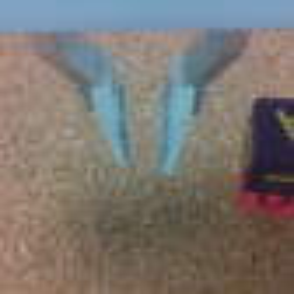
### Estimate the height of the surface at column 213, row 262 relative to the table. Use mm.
Its height is 0 mm.

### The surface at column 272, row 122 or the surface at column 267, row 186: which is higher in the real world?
The surface at column 272, row 122 is higher.

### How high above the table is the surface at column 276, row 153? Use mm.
Its height is 67 mm.

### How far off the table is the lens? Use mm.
The camera is at 214 mm.

